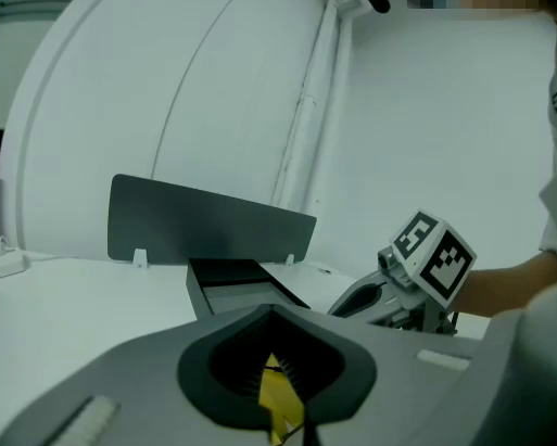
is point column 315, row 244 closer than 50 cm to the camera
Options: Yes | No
No
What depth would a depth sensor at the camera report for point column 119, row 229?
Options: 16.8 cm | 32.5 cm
32.5 cm
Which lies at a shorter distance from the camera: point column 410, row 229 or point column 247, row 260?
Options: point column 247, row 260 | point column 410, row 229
point column 410, row 229
